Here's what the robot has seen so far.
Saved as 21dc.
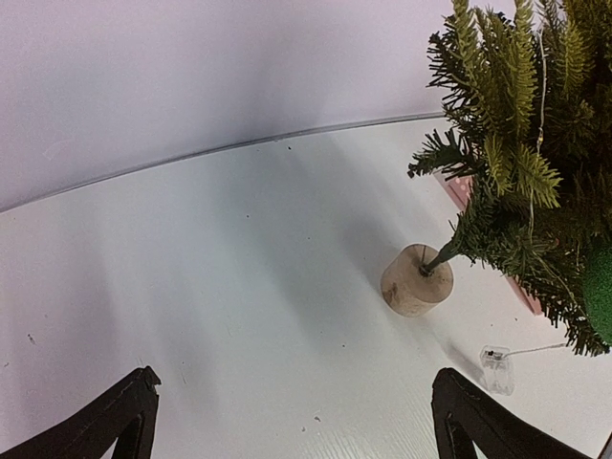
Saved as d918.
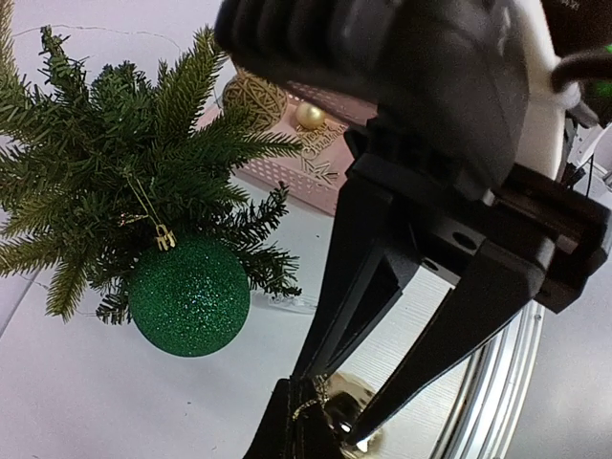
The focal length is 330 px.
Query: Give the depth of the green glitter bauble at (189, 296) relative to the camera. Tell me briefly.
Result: Depth: 16.5 cm.
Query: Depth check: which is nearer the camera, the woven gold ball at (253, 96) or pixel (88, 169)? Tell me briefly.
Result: Pixel (88, 169) is in front.
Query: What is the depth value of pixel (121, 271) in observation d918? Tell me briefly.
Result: That's 18.2 cm.
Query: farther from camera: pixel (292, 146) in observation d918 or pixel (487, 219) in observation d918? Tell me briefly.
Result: Farther: pixel (292, 146) in observation d918
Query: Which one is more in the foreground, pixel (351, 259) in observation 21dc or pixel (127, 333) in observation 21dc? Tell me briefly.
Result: That would be pixel (127, 333) in observation 21dc.
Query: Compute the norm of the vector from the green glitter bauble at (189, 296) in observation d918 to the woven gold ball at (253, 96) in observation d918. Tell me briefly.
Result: It comes to 15.6 cm.
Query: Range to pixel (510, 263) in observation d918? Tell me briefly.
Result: Depth: 7.2 cm.
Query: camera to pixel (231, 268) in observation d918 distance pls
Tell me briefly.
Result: The camera is 18.5 cm from pixel (231, 268) in observation d918.
